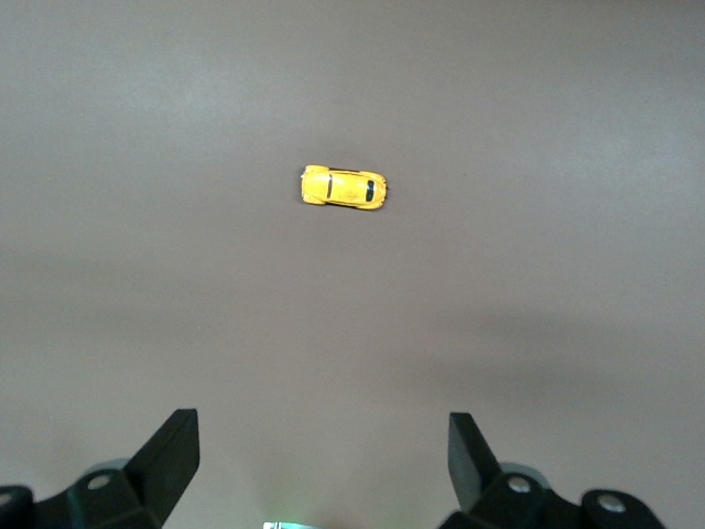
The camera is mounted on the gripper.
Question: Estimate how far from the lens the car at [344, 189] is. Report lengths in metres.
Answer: Around 0.517m

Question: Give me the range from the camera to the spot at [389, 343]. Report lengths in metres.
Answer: Around 0.589m

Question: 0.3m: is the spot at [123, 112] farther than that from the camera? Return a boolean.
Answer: True

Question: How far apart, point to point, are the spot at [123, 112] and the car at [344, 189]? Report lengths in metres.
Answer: Around 0.306m

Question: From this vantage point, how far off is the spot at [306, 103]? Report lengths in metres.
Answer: Around 0.537m

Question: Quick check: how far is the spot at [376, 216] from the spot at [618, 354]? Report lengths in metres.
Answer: Around 0.380m

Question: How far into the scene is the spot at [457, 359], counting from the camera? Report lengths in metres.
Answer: Around 0.588m

